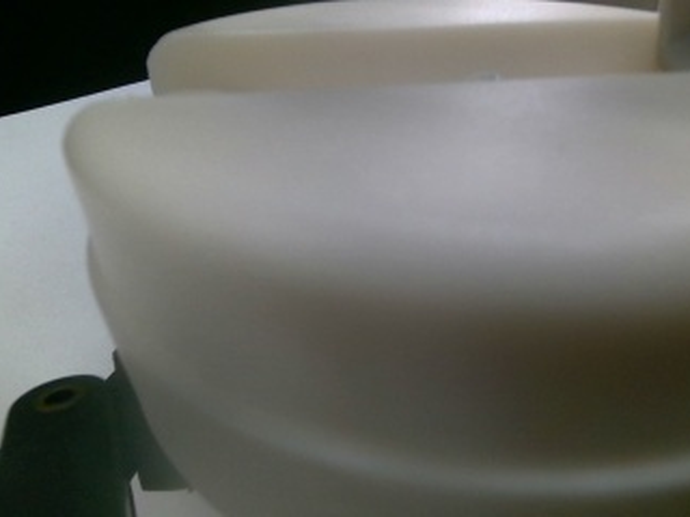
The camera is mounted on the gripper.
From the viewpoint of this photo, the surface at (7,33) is 0.59 metres away.
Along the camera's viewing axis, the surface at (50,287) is 0.21 metres out.
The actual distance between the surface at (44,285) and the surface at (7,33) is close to 0.55 metres.
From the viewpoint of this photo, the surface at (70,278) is 0.21 metres away.
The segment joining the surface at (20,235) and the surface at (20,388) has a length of 0.10 metres.
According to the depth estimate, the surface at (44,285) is 0.21 metres from the camera.
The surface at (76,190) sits 0.27 metres from the camera.
